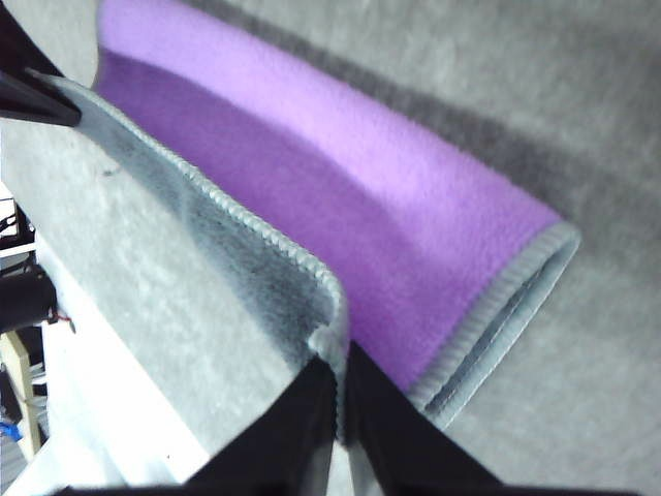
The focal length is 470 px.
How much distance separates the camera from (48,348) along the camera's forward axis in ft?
2.063

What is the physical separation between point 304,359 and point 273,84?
116mm

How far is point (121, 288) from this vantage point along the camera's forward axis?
0.392 meters

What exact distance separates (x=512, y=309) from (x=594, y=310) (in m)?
0.023

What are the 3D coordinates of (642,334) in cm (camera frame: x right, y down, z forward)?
(8.6, 2.5, 13.3)

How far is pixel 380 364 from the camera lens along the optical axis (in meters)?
0.156

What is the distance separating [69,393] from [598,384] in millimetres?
651

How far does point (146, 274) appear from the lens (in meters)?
0.351

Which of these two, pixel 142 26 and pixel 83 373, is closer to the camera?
pixel 142 26

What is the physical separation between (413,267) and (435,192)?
0.027m

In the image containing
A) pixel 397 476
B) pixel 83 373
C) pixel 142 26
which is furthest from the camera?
pixel 83 373

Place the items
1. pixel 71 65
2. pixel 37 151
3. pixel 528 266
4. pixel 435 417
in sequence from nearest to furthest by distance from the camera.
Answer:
pixel 528 266 < pixel 435 417 < pixel 71 65 < pixel 37 151

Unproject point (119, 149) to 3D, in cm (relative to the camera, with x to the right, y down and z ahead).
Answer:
(-11.2, -4.9, 23.8)

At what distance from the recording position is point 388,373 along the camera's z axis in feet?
0.499

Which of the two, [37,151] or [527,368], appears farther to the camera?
[37,151]

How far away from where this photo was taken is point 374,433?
80 millimetres

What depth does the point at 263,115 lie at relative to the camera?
20.8 centimetres

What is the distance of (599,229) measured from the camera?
13.3 centimetres

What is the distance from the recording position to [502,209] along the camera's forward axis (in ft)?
0.482

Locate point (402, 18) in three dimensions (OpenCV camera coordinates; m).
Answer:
(0.021, -0.077, 0.157)

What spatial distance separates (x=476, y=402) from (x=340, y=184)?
0.099m

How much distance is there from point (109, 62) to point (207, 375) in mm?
210
